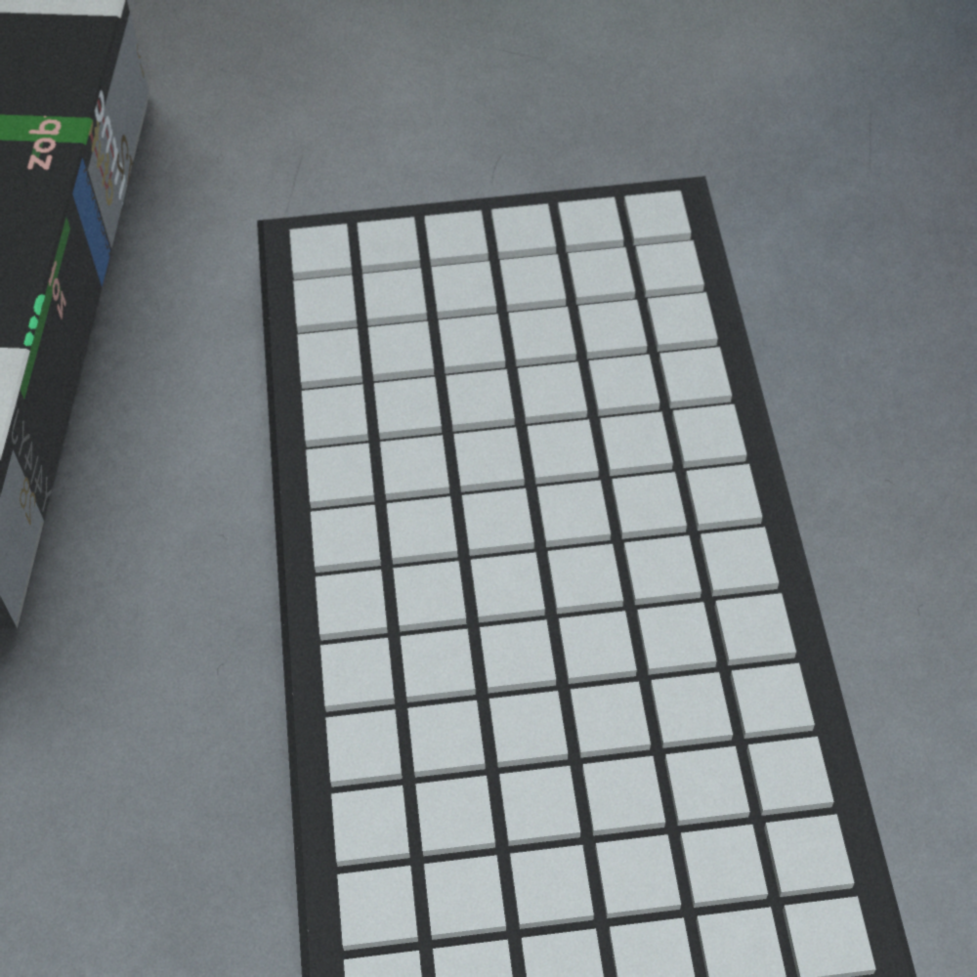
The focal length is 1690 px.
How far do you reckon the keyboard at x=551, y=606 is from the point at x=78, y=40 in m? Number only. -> 0.219
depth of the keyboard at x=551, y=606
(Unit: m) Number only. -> 0.408
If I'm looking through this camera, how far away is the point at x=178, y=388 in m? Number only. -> 0.464
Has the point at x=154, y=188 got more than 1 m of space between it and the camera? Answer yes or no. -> no
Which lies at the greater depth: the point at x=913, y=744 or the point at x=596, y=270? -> point at x=596, y=270
